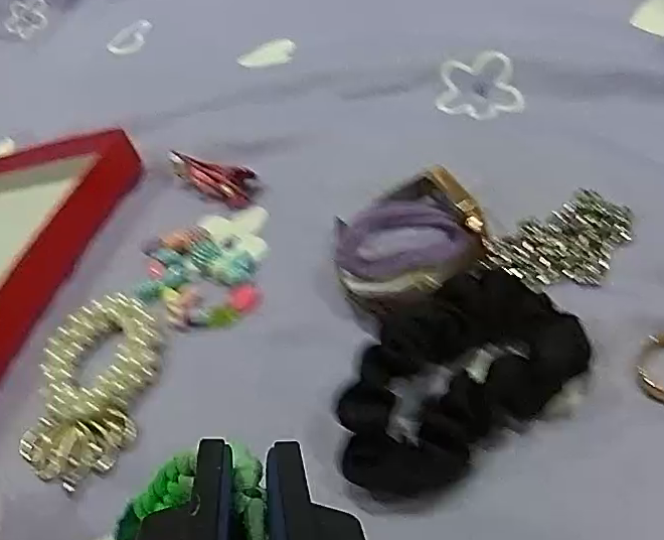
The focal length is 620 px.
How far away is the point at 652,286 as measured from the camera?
200mm

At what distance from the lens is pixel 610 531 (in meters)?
0.15

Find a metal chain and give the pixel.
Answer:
[570, 241]

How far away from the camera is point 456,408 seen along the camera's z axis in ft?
0.58

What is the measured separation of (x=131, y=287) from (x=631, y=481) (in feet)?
0.73

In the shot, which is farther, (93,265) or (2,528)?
(93,265)

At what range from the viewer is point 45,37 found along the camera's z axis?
48.2 centimetres

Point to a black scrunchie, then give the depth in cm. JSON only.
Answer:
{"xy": [460, 382], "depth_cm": 18.0}

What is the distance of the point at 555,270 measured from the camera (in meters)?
0.22

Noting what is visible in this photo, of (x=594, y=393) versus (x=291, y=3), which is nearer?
(x=594, y=393)

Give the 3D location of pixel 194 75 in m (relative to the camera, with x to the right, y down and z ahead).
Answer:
(-0.086, -0.127, 0.382)

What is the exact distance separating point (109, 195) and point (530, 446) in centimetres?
25.0

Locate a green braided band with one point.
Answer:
(173,493)

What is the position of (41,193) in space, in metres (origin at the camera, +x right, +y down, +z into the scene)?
(-0.190, -0.052, 0.376)

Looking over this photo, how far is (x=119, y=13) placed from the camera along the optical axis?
0.46 metres

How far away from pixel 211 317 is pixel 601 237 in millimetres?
157

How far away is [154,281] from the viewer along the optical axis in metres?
0.27

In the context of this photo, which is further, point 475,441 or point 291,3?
point 291,3

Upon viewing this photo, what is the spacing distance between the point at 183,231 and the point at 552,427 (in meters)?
0.19

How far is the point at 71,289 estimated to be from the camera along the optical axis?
28.9 cm
